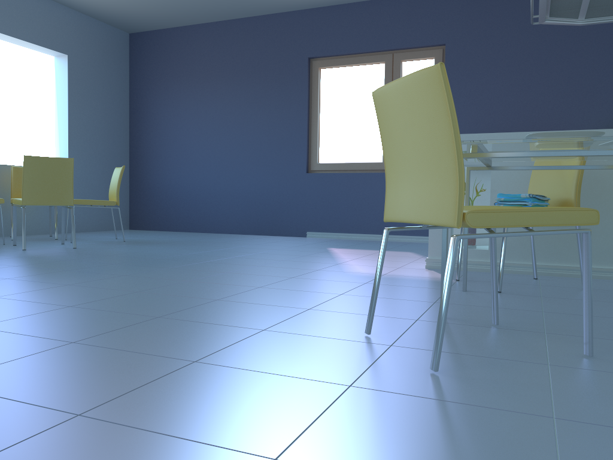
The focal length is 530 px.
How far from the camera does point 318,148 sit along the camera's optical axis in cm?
587

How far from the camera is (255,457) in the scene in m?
0.79

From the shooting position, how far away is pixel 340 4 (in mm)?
5649

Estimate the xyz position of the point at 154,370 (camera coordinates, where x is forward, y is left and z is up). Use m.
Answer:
(1.20, 0.34, -0.32)

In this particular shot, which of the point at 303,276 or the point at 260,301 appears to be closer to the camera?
the point at 260,301

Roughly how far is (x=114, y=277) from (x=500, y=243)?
6.93ft

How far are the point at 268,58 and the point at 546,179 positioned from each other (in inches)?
161

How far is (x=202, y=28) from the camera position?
6330 mm

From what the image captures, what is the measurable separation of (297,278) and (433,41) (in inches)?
142

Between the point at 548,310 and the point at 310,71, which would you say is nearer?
the point at 548,310

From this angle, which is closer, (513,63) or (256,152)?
(513,63)

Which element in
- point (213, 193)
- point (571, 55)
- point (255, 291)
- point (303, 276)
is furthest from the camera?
point (213, 193)

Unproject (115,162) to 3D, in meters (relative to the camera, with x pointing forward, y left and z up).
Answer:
(6.61, 2.38, 0.84)

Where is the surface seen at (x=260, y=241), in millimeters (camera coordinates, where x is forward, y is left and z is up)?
(5252, 459, -110)

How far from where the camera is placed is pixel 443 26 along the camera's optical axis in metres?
5.24

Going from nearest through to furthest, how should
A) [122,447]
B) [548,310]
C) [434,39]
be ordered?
1. [122,447]
2. [548,310]
3. [434,39]

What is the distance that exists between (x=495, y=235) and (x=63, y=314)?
137 centimetres

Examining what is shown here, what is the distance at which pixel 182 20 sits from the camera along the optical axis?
20.4 feet

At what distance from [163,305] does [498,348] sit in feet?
3.81

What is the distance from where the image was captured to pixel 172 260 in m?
3.42

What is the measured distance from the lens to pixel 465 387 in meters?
1.12

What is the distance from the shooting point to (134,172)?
22.4ft

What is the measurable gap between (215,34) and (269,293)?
487 cm
